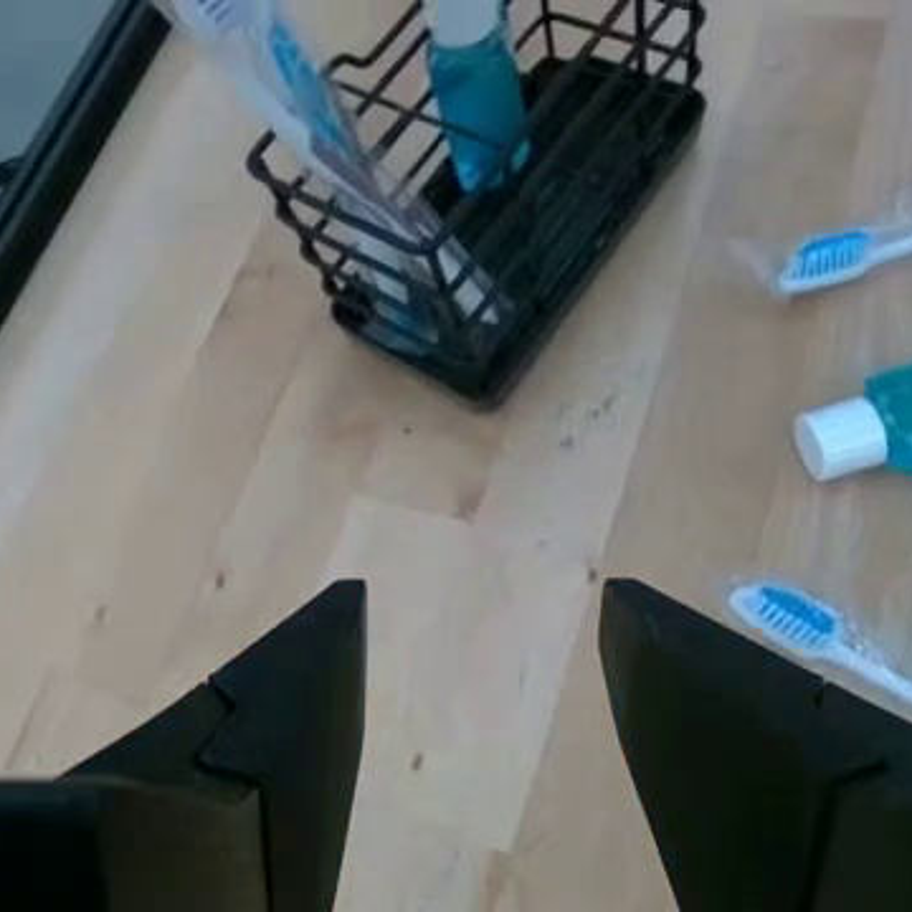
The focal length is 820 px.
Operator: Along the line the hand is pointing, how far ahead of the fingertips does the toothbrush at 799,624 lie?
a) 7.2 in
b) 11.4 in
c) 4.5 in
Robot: c)
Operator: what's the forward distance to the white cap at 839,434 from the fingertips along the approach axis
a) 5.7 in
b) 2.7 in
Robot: a)
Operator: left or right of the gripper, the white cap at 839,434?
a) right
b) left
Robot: a)
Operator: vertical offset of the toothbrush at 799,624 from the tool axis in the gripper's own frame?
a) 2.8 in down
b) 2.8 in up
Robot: a)
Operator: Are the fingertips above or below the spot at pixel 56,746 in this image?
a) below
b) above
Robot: b)
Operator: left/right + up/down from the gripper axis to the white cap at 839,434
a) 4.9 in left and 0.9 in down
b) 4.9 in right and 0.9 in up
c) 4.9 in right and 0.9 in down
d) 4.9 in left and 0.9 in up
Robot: c)
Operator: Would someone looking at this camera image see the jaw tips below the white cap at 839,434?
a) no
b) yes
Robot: b)
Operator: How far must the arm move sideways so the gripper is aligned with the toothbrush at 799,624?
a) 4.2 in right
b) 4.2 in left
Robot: a)
